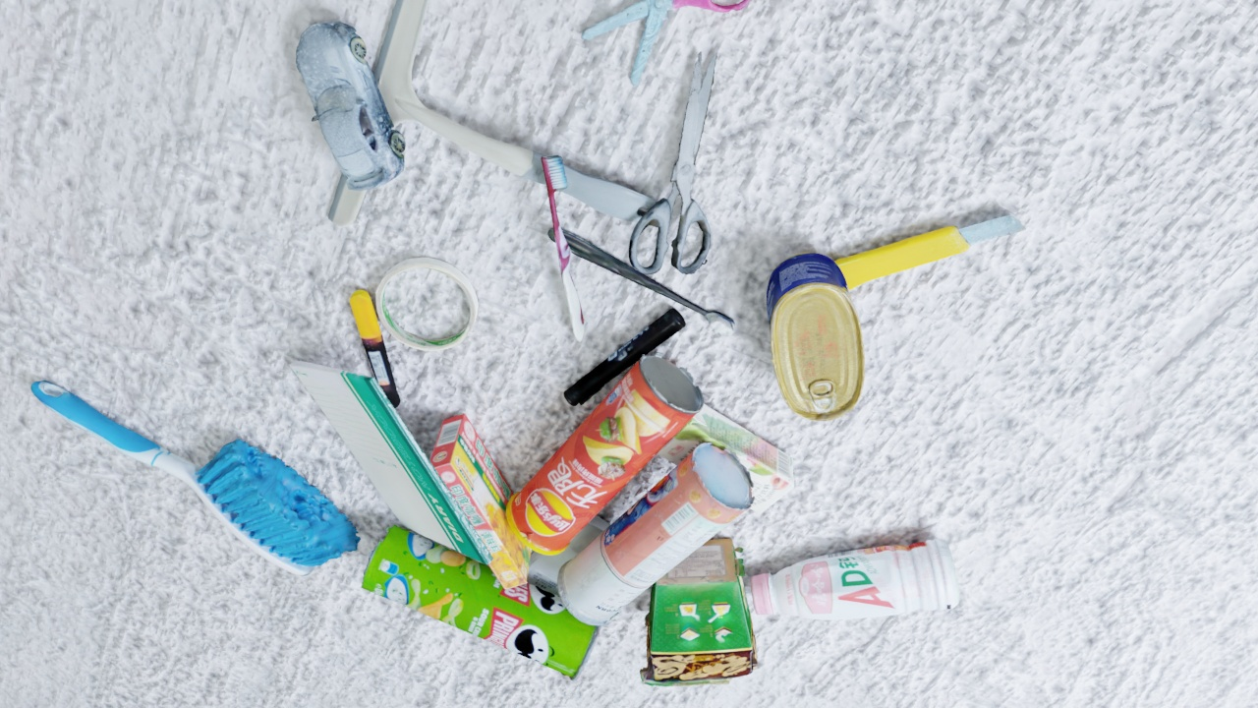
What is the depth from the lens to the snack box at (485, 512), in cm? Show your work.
Edge pixels: (441, 424), (526, 579)
Actual span across the view ≈ 16.6 cm
Span in the image = √((526 - 441)² + (579 - 424)²) = 177 px
Focal length ≈ 900 px
Distance = focal length · actual span / span in the image = 900 · 16.6 / 177 = 84.4 cm
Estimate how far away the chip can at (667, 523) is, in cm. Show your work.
Edge pixels: (571, 613), (739, 462)
Actual span across the view ≈ 20.6 cm
Span in the image = √((739 - 571)² + (613 - 462)²) = 226 px
Distance = focal length · actual span / span in the image = 900 · 20.6 / 226 = 82.0 cm
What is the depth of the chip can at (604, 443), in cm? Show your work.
Edge pixels: (684, 370), (520, 537)
Actual span across the view ≈ 21.1 cm
Span in the image = √((684 - 520)² + (537 - 370)²) = 234 px
Distance = focal length · actual span / span in the image = 900 · 21.1 / 234 = 81.2 cm
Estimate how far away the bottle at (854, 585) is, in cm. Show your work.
Edge pixels: (749, 595), (954, 573)
Actual span across the view ≈ 20.6 cm
Span in the image = √((954 - 749)² + (595 - 573)²) = 206 px
Distance = focal length · actual span / span in the image = 900 · 20.6 / 206 = 90.0 cm
